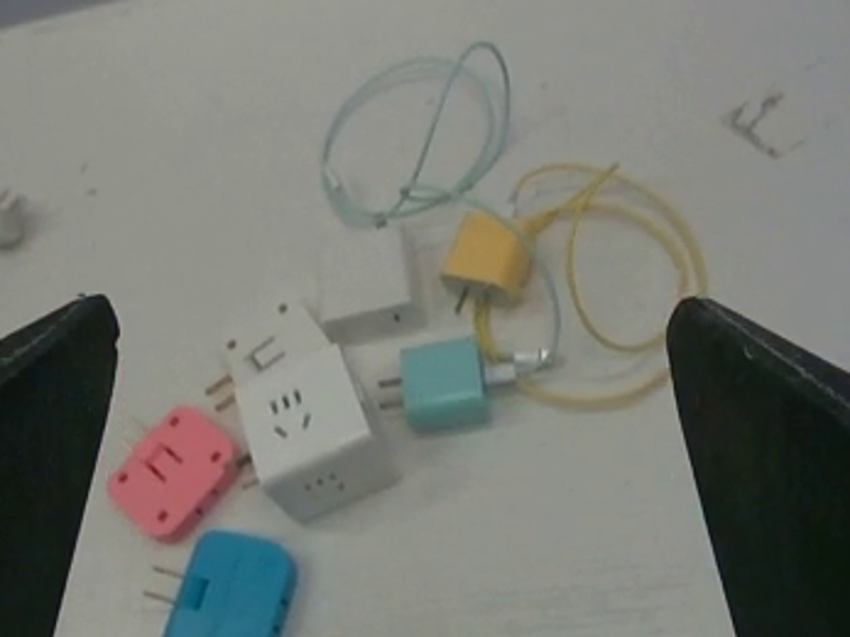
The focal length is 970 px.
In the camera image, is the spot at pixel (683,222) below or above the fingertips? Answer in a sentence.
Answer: The spot at pixel (683,222) appears above the fingertips in the camera image.
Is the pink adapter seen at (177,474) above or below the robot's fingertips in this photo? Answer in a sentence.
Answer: In the photo, the pink adapter seen at (177,474) is below the robot's fingertips.
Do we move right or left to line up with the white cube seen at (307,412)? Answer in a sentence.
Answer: Pretty sure it's left.
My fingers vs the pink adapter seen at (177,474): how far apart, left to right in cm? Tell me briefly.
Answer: About 11.7 centimeters to the left.
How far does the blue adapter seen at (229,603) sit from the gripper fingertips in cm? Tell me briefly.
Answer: 37.0 centimeters, roughly.
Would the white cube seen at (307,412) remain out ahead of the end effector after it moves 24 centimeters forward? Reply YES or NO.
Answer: NO
